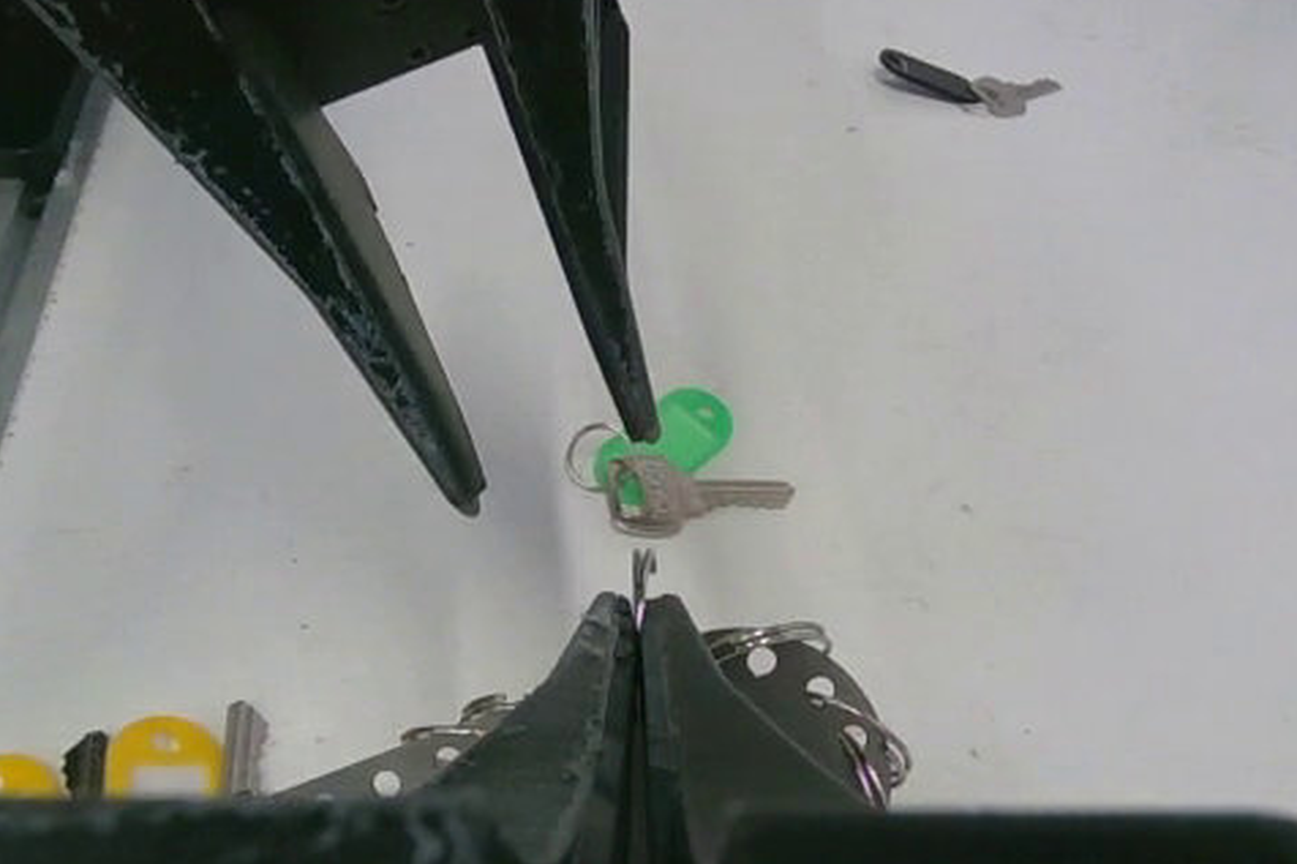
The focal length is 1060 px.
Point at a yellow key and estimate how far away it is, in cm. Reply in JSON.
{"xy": [151, 742], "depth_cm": 21.4}
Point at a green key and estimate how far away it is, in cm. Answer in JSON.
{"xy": [696, 421], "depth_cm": 30.0}
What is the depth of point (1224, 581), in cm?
29.8
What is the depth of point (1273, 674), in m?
0.280
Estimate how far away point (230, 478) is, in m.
0.264
